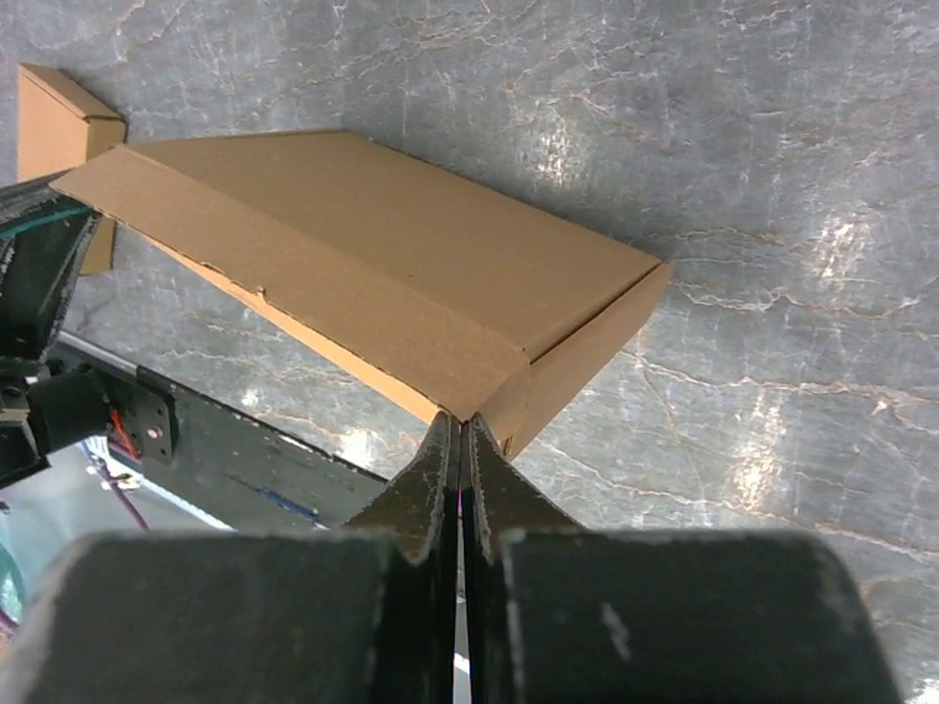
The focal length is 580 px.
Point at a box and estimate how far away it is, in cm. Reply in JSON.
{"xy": [458, 297], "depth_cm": 17.6}
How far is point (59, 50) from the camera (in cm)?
42.4
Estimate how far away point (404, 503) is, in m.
0.088
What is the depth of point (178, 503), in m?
0.529
